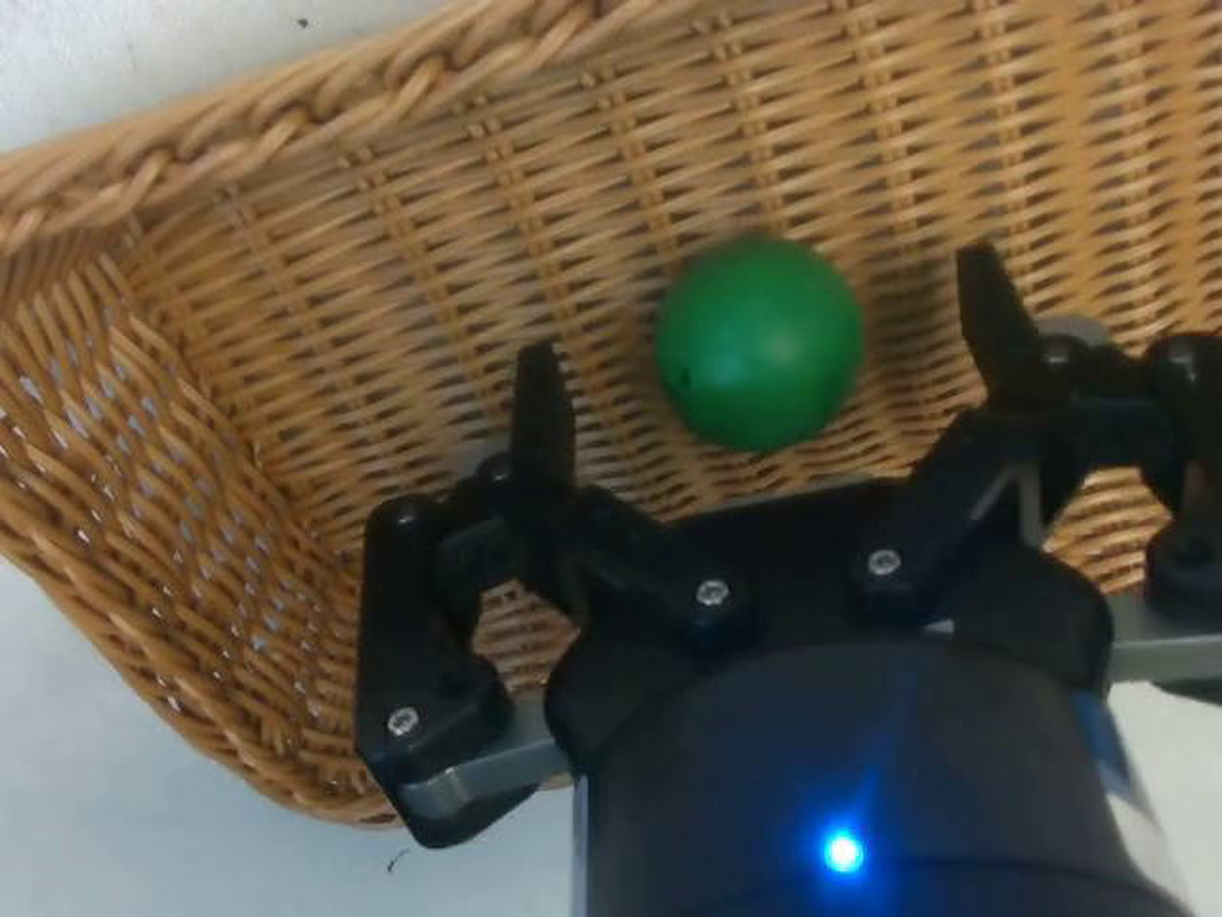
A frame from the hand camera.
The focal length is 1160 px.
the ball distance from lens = 23.6cm
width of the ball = 4.3cm
